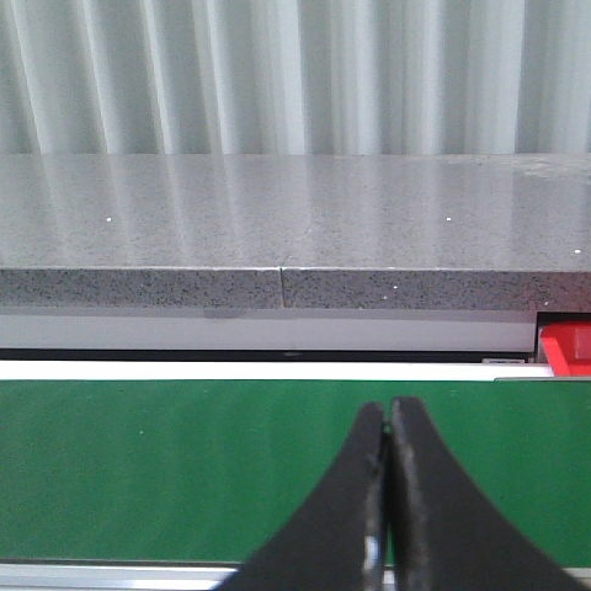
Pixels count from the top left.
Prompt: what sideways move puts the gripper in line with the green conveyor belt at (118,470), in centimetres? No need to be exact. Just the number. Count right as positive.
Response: -14

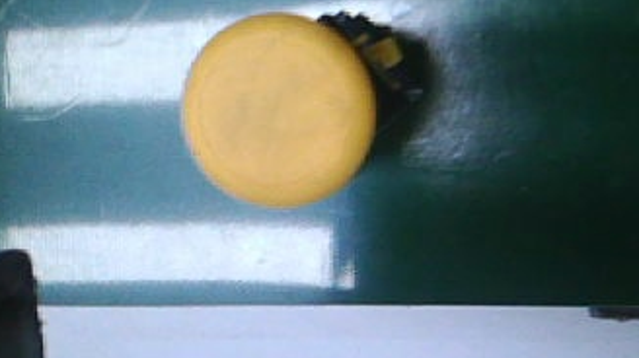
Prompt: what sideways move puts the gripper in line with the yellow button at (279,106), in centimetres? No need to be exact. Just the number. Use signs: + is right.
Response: -2

